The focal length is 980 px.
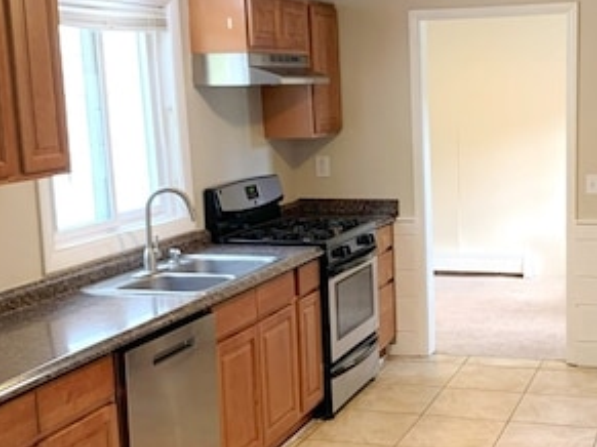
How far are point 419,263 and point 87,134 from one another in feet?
7.61

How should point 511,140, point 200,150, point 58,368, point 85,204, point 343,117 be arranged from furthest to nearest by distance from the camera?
point 511,140
point 343,117
point 200,150
point 85,204
point 58,368

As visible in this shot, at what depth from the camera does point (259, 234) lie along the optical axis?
5.21 meters

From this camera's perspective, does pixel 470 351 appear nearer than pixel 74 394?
No

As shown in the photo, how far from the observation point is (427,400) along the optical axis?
5139 millimetres

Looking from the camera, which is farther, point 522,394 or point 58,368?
point 522,394

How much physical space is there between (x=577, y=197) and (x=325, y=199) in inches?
61.5

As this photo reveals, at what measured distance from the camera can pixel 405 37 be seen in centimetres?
577

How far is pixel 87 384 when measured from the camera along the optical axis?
10.2ft

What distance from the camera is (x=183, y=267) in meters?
4.57

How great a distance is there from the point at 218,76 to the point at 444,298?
11.0 ft

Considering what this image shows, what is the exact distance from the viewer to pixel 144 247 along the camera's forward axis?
4499 mm

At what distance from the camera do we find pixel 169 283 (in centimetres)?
428

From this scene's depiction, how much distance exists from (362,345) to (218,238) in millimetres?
977

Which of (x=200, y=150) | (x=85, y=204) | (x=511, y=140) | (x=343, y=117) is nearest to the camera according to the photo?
(x=85, y=204)

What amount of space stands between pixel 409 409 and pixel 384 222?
3.99 feet

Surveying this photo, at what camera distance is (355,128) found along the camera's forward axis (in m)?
5.98

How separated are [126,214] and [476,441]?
193 cm

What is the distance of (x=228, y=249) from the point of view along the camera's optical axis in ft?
15.9

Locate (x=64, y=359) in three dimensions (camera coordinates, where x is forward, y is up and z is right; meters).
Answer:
(2.97, -0.40, -0.68)

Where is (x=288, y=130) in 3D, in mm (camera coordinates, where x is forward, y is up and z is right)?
(5669, 532, -51)

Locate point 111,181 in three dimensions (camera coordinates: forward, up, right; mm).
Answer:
(4447, 182, -810)

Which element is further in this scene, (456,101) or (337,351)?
(456,101)
